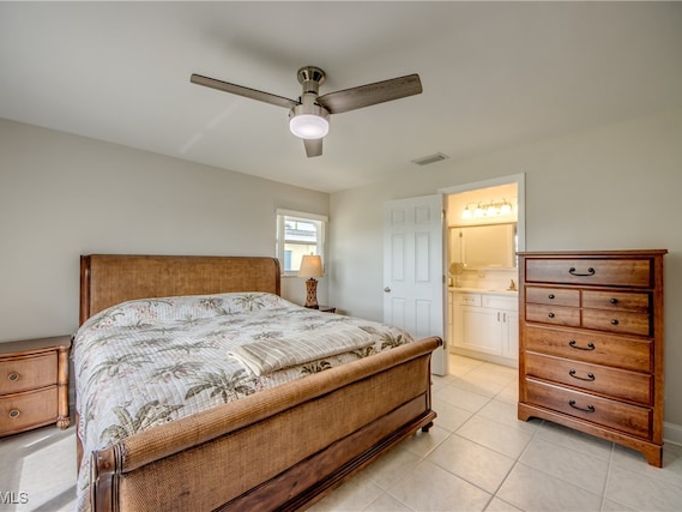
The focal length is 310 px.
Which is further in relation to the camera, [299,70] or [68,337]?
[68,337]

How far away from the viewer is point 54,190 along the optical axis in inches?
103

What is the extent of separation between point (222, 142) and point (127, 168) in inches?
40.4

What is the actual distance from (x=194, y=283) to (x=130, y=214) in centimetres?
95

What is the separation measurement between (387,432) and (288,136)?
2546 millimetres

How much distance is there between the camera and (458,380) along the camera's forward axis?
3.50 metres

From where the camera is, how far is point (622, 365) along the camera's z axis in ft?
7.27

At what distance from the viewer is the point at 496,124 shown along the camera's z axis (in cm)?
266

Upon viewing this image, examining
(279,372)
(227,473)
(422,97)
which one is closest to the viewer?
(227,473)

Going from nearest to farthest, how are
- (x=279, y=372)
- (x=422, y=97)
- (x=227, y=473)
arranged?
(x=227, y=473) → (x=279, y=372) → (x=422, y=97)

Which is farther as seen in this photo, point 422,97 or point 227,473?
point 422,97

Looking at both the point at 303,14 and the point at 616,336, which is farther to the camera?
the point at 616,336

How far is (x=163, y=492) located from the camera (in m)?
1.10

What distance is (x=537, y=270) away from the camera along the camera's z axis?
8.41ft

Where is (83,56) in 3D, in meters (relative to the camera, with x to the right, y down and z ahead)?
(-1.49, -1.14, 1.70)

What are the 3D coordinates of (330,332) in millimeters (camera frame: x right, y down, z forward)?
(-78, 514, 2057)

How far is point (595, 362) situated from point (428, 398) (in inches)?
48.0

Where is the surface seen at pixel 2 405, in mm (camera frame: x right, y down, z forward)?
(-2425, 1072, 2095)

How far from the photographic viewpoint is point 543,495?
1.80 meters

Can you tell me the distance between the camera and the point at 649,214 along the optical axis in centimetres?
251

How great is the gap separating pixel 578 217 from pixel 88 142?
14.9 ft

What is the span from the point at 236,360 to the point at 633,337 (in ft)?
8.55

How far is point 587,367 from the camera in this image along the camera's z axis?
234 centimetres
